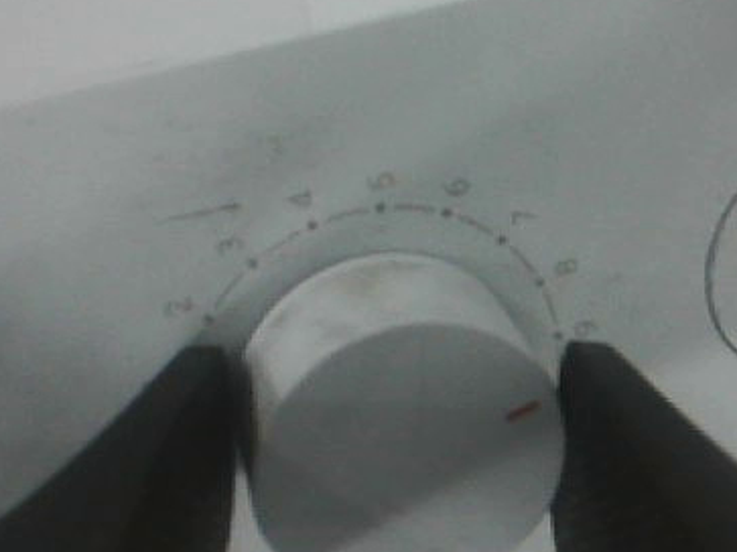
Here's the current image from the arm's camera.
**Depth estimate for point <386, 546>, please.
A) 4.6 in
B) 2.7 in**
A

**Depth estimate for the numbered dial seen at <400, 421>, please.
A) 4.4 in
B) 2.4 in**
A

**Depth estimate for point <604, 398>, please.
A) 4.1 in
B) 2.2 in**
A

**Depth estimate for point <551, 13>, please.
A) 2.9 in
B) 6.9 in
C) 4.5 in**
C

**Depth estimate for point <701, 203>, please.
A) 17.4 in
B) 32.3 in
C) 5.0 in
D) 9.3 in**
C

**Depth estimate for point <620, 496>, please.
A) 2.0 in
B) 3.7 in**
B

